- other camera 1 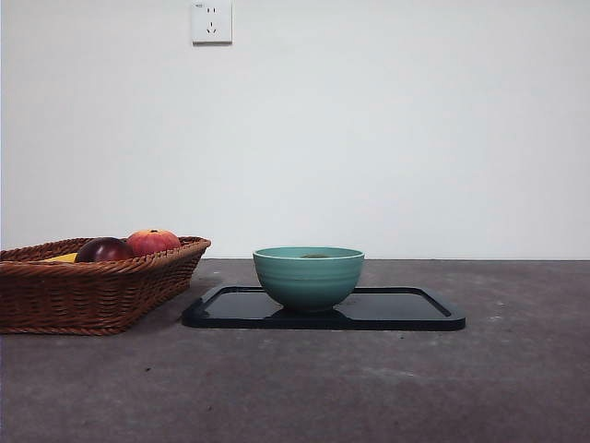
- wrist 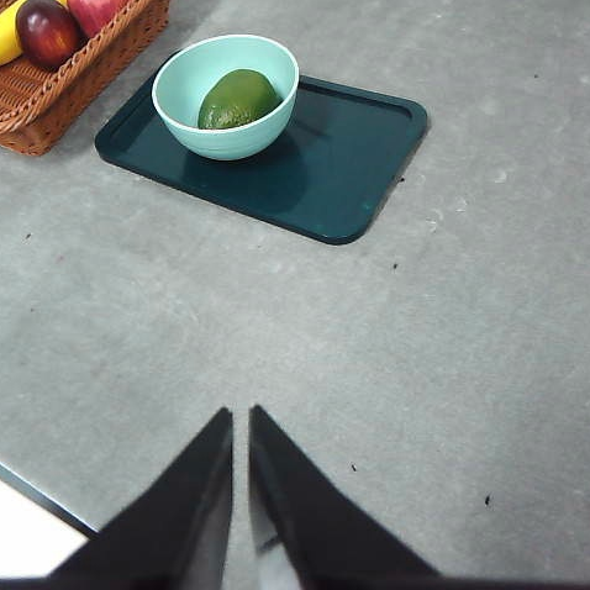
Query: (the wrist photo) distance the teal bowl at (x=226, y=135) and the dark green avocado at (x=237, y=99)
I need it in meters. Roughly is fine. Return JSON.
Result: {"result_m": 0.04}
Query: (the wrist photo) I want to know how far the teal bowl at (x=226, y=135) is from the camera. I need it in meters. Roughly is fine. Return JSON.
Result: {"result_m": 0.43}
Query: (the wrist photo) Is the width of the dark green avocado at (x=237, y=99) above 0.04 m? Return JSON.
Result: {"result": true}
